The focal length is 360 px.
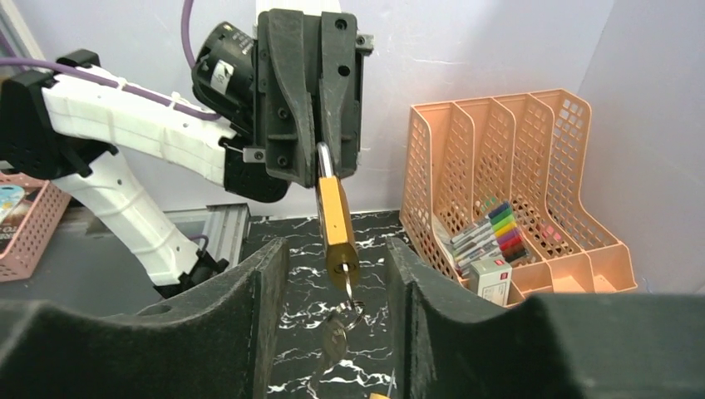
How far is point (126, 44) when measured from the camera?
61.5cm

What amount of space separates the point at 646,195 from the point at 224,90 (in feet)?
2.317

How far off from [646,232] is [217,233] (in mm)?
832

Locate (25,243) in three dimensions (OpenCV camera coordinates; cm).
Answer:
(-63.9, 7.8, 69.5)

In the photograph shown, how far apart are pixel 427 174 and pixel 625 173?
1.238 feet

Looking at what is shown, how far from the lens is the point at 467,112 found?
687 mm

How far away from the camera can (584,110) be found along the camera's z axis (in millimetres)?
669

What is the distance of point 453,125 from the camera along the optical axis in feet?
2.220

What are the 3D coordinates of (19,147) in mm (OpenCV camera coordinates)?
(-334, -56, 357)

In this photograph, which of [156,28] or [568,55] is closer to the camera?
[156,28]

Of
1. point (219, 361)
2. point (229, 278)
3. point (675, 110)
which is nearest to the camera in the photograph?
point (219, 361)

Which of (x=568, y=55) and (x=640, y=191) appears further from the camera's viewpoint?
(x=568, y=55)

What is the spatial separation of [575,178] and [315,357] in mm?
599

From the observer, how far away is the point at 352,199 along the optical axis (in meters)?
0.882

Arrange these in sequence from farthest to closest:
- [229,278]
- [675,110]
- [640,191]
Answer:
1. [640,191]
2. [675,110]
3. [229,278]

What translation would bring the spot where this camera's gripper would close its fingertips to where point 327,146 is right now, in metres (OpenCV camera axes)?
(-0.004, -0.044, 0.019)

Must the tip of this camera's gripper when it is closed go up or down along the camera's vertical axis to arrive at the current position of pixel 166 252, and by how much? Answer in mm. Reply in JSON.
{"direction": "down", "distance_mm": 50}

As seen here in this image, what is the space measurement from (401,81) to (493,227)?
328 mm

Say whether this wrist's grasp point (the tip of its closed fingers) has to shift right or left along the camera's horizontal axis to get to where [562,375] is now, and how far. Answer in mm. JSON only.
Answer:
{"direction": "right", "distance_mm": 27}

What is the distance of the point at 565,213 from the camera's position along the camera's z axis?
2.443 ft

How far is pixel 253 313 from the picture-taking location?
99 mm

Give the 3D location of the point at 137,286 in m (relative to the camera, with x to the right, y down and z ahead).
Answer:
(-0.412, 0.159, 0.683)

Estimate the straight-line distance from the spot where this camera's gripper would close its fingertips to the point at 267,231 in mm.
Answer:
671

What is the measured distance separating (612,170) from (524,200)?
16.8 cm

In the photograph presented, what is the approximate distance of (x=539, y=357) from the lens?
37mm

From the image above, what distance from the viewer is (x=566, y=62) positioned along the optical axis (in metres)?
0.718

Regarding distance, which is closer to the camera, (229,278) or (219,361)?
(219,361)
